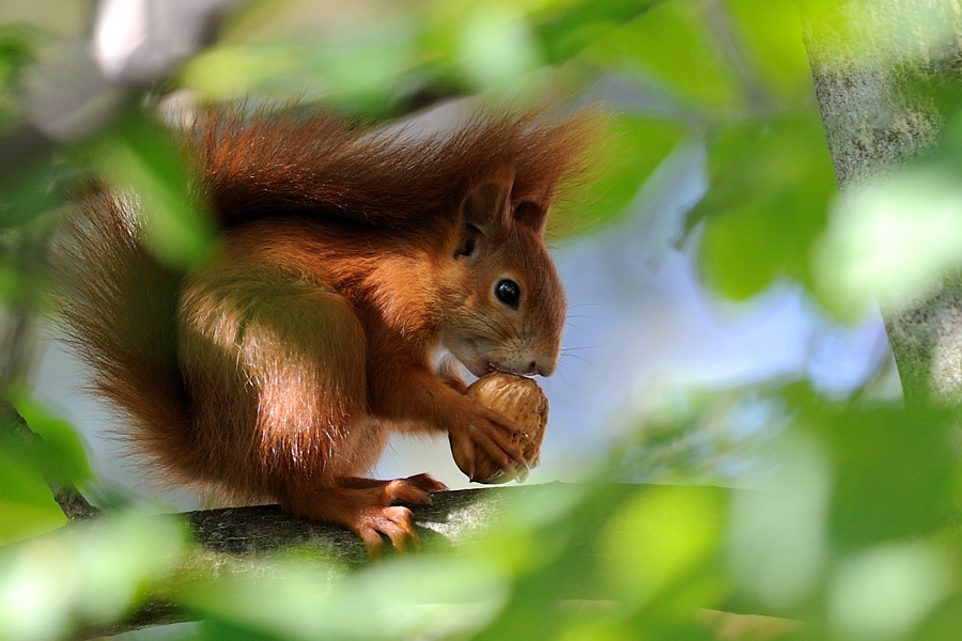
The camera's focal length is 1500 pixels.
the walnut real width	3.0 cm
